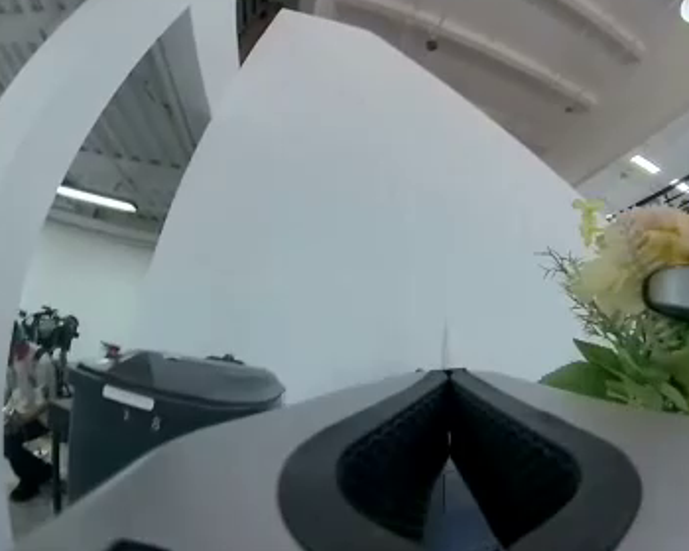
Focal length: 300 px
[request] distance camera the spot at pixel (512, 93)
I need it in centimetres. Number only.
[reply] 466.7
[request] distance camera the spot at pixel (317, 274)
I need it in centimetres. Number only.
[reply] 160.7
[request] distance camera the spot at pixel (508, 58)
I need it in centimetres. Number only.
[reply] 395.5
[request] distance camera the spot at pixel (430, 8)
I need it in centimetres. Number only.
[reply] 371.1
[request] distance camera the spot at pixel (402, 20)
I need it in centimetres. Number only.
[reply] 393.4
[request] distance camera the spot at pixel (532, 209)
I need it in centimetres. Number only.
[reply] 191.5
